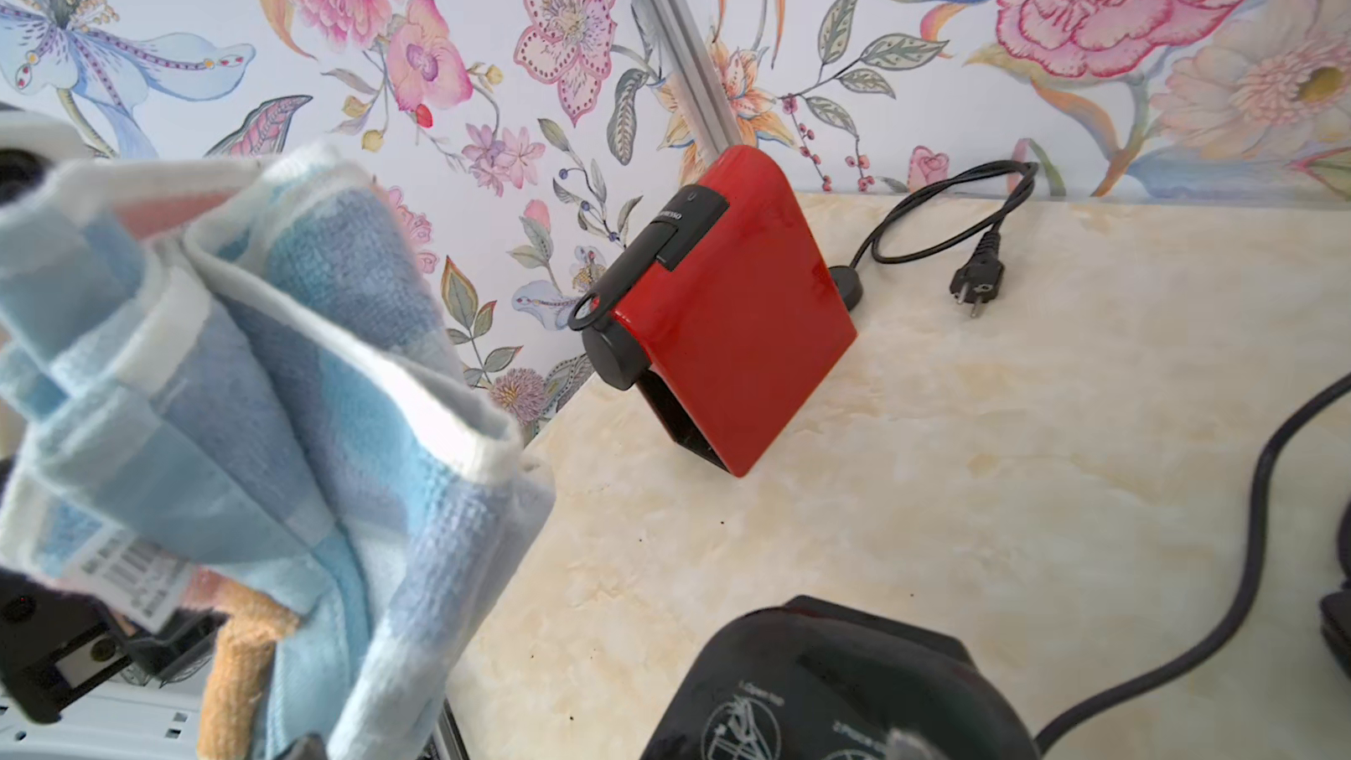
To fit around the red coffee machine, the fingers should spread 8 inches.
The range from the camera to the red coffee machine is 18 inches.
